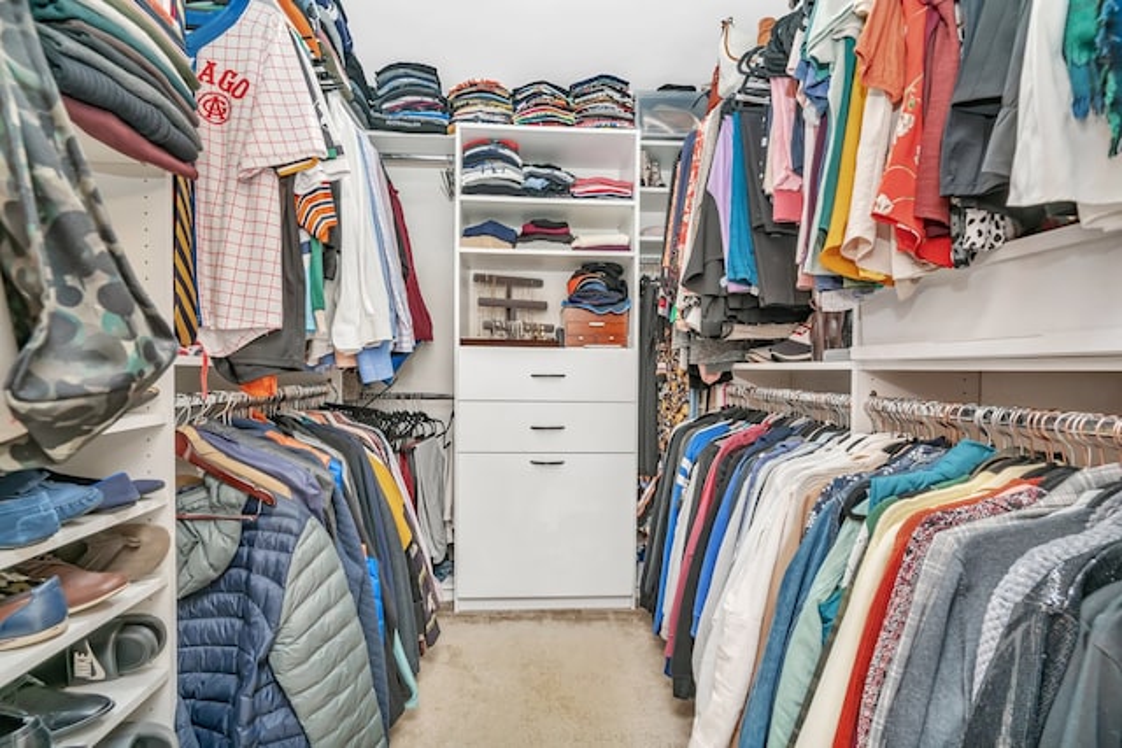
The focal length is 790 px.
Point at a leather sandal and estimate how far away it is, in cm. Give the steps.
Pixel: (107, 652)
Opposite edges: (39, 678), (165, 629)
Span in the image = sqrt((165 - 39)^2 + (678 - 629)^2) = 135 px
Physical span ≈ 27.4 cm
Depth = focal length * physical span / span in the image = 790 * 27.4 / 135 = 160.3 cm
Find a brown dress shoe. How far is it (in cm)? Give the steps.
Pixel: (76, 582)
Opposite edges: (16, 566), (120, 591)
Span in the image = sqrt((120 - 16)^2 + (591 - 566)^2) = 107 px
Physical span ≈ 19.5 cm
Depth = focal length * physical span / span in the image = 790 * 19.5 / 107 = 144.0 cm
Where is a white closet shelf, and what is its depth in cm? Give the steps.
Pixel: (565, 146)
Opposite edges: (460, 130), (635, 156)
Span in the image = sqrt((635 - 460)^2 + (156 - 130)^2) = 177 px
Physical span ≈ 86.5 cm
Depth = focal length * physical span / span in the image = 790 * 86.5 / 177 = 386.1 cm
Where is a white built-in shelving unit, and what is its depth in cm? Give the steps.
Pixel: (544, 402)
Opposite edges: (540, 605), (551, 128)
Span in the image = sqrt((551 - 540)^2 + (605 - 128)^2) = 477 px
Physical span ≈ 219.9 cm
Depth = focal length * physical span / span in the image = 790 * 219.9 / 477 = 364.2 cm
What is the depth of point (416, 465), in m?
3.672
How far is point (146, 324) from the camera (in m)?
1.220
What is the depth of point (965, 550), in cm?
134.4
